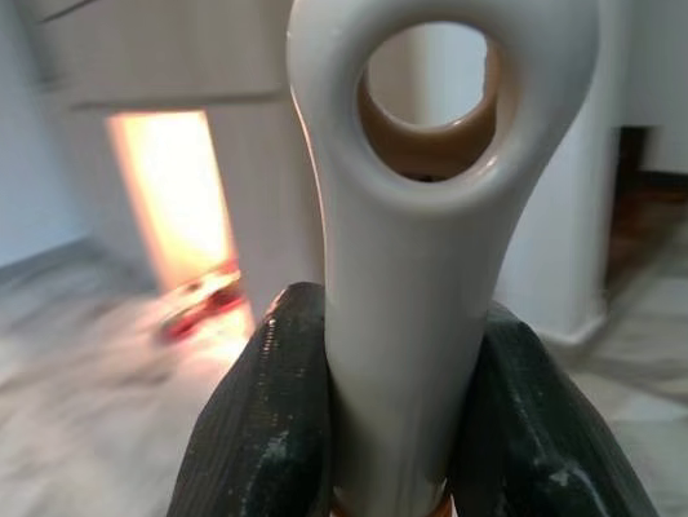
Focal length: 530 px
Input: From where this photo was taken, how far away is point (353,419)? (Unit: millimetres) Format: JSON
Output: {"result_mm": 70}
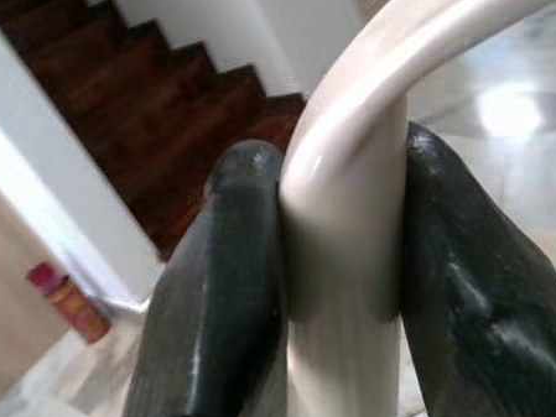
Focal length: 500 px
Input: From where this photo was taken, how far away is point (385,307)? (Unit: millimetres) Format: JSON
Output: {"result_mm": 81}
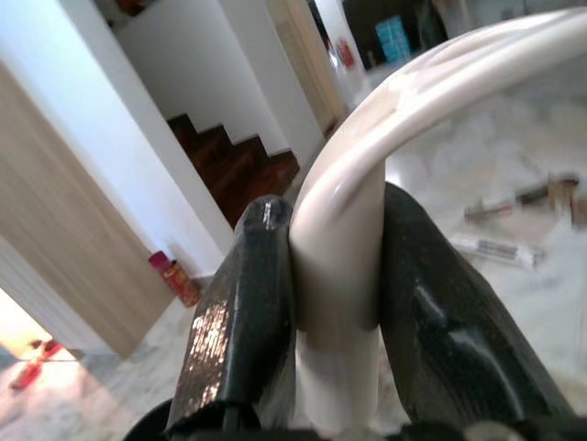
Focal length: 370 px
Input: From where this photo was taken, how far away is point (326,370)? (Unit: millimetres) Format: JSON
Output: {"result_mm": 86}
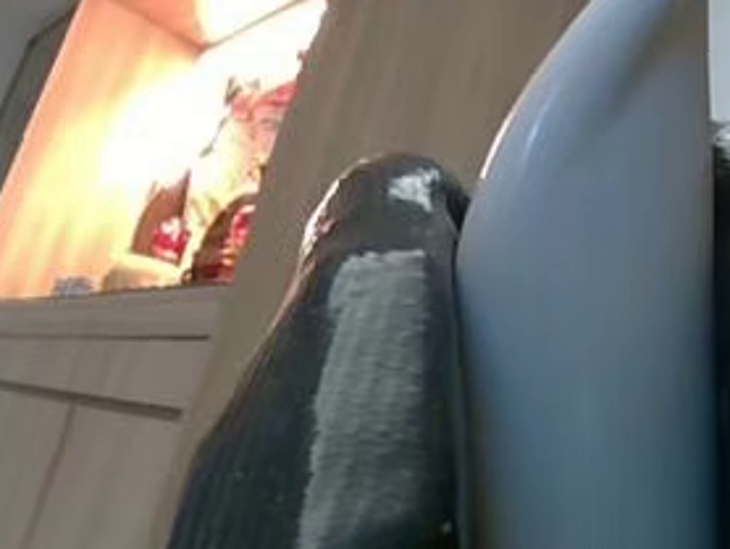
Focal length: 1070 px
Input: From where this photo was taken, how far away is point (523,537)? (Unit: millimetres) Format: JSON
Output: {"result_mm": 80}
